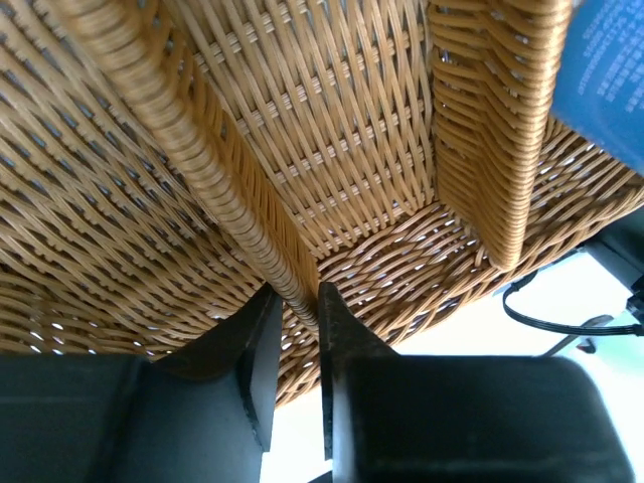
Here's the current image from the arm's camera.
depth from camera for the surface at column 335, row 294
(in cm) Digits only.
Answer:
13.0
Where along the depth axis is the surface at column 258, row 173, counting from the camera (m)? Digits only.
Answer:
0.129
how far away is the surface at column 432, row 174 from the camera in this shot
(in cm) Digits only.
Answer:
19.4
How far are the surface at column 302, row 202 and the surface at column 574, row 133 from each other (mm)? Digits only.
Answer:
150
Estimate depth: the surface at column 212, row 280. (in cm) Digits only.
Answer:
18.8
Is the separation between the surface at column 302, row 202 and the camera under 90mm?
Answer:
No.
